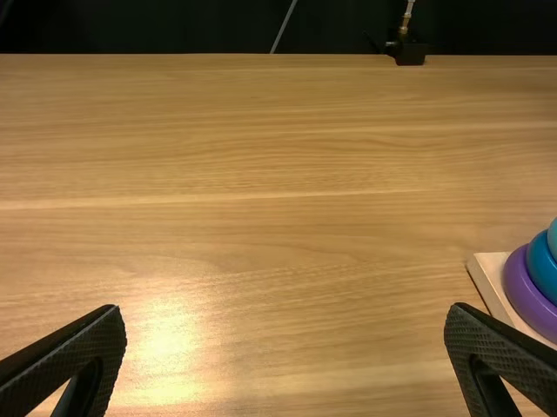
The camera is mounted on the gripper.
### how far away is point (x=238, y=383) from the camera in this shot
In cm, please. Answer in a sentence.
The camera is separated from point (x=238, y=383) by 19.5 cm.

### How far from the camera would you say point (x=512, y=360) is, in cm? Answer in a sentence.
The distance between the lens and point (x=512, y=360) is 6.1 cm.

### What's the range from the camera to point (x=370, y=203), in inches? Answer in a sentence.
The camera sees point (x=370, y=203) at a depth of 12.2 in.

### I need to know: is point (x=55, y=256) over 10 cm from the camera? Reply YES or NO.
YES

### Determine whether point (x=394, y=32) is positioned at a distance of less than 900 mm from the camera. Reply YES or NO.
YES

